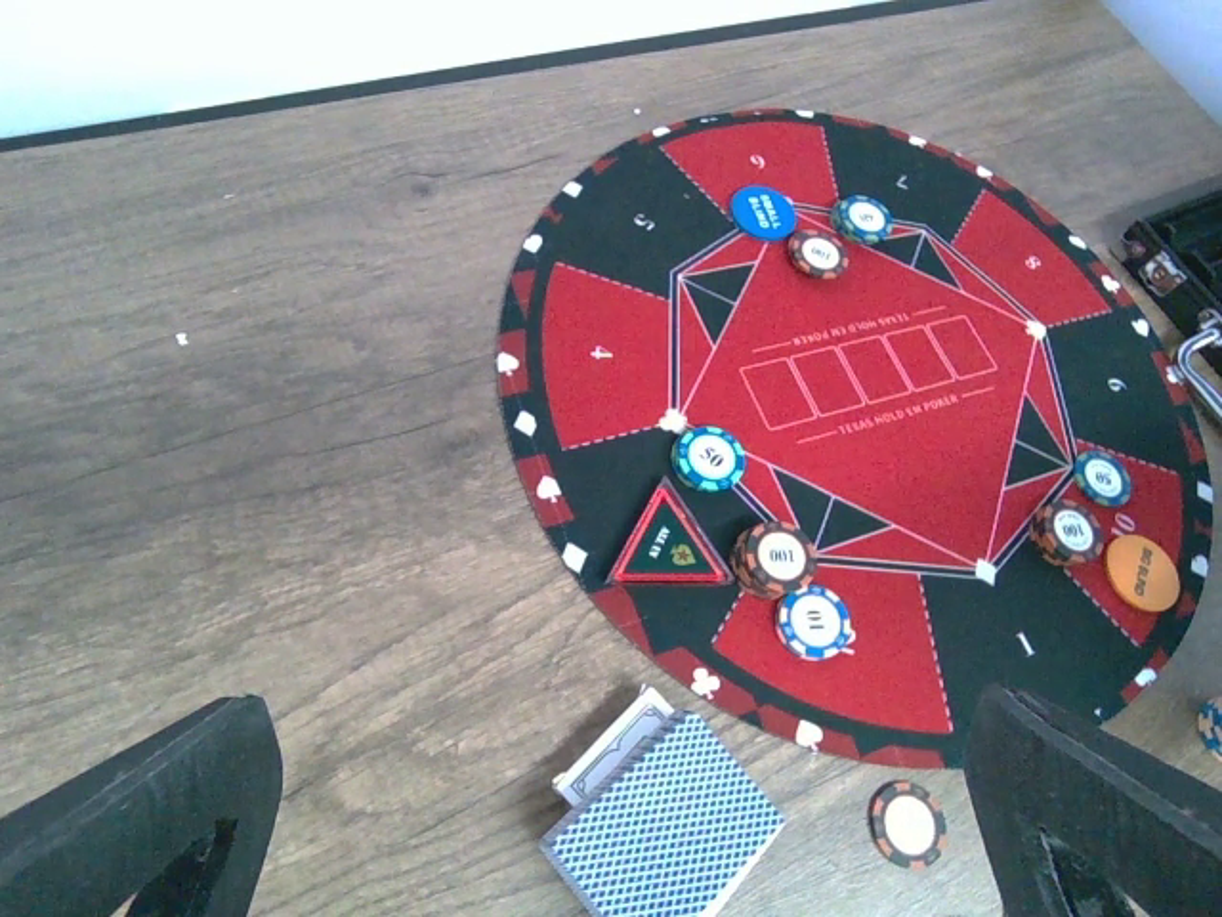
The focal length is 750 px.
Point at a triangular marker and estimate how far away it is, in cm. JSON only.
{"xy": [669, 549], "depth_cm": 41.1}
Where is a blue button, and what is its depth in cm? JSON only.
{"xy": [760, 211], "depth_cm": 53.5}
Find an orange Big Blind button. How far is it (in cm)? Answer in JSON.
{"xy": [1142, 577], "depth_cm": 45.8}
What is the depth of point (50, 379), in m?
0.40
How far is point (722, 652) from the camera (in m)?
0.40
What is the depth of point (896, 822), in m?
0.37
